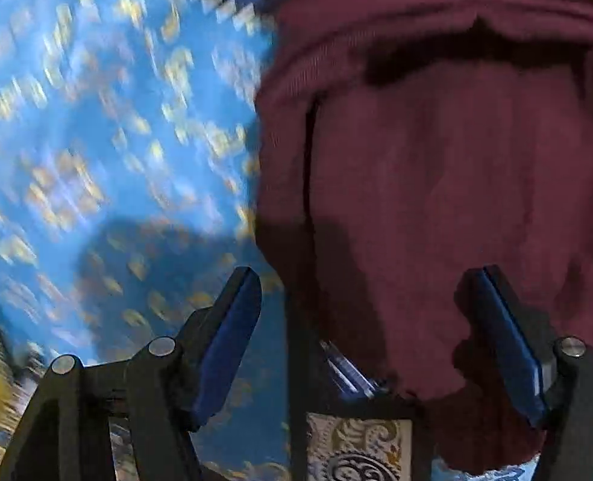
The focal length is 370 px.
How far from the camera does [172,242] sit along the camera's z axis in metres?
0.136

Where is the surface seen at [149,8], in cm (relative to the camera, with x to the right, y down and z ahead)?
(-7.0, -9.6, 13.0)

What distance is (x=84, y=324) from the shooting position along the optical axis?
0.409 feet

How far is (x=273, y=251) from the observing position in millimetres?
128

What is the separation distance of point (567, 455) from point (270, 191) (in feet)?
0.371

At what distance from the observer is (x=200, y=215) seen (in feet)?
0.457

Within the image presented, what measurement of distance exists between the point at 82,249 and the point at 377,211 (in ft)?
0.360

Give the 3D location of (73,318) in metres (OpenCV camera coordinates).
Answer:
(-0.088, 0.033, 0.124)

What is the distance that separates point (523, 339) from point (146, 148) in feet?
0.456

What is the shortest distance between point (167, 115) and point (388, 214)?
0.093m

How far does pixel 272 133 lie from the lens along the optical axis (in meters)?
0.124

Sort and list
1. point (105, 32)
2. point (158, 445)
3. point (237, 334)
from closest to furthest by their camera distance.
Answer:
point (158, 445) → point (237, 334) → point (105, 32)

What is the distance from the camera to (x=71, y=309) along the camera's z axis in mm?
124

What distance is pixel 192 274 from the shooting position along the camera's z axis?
13.7 centimetres

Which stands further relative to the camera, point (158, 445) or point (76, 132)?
point (76, 132)

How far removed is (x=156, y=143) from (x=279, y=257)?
0.065m

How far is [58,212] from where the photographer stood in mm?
123

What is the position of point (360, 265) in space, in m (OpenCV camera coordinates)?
(0.020, 0.008, 0.115)

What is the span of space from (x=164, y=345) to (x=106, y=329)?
0.064m

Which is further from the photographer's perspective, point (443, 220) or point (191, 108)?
point (191, 108)

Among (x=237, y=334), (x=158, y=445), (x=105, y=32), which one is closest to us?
(x=158, y=445)

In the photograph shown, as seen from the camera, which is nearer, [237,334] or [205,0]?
[237,334]

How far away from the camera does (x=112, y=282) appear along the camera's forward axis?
0.129 meters
